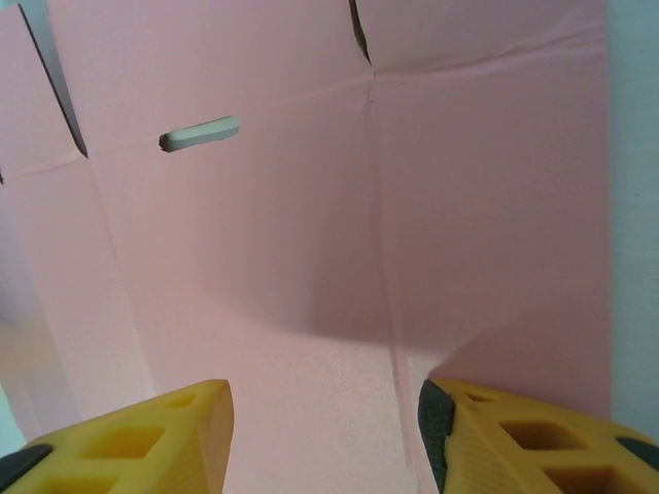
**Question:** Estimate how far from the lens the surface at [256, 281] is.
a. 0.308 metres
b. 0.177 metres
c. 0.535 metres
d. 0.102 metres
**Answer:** d.

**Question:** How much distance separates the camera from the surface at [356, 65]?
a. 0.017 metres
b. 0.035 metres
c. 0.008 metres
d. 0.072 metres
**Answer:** d.

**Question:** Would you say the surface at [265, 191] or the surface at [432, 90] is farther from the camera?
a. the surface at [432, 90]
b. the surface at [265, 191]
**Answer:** b.

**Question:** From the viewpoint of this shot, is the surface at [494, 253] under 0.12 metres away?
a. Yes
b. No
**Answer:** a.

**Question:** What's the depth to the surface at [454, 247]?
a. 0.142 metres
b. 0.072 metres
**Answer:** b.

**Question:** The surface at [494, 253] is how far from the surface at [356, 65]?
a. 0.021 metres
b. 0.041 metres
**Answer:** b.

